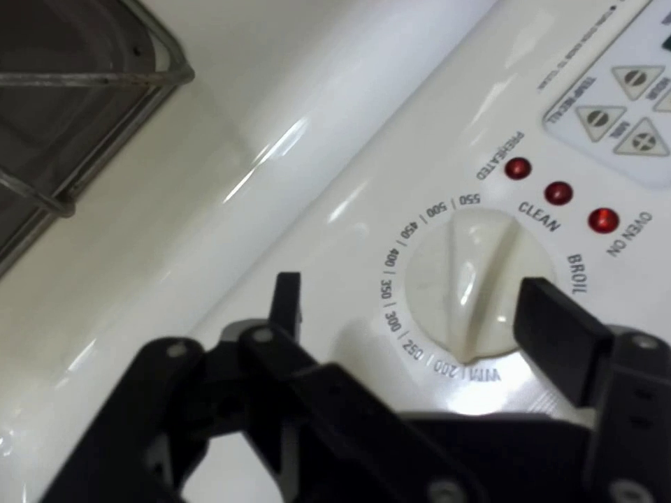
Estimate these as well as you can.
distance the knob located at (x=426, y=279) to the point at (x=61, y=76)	0.22 metres
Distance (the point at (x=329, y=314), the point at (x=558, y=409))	0.09 metres
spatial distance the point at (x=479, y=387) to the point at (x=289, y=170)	0.22 metres
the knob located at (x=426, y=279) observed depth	0.19 metres
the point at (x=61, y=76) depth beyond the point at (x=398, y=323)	0.07 metres
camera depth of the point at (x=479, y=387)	0.18 metres
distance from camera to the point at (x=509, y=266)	0.18 metres
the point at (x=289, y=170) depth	0.36 metres
